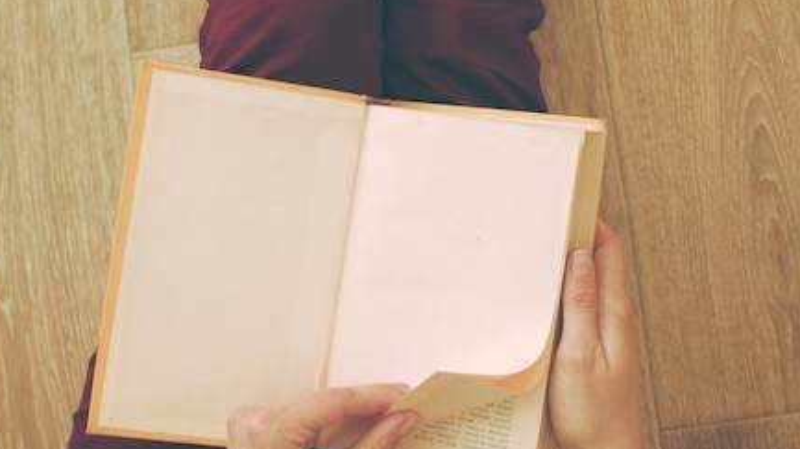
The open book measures 25.0 cm across.
